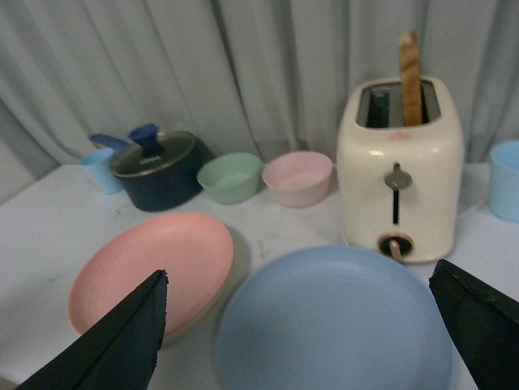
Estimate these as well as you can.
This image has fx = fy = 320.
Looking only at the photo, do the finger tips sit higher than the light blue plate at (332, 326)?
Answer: Yes.
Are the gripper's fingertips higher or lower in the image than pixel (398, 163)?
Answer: The gripper's fingertips are lower in the image.
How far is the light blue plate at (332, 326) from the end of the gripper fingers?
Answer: The gap is 272 mm.
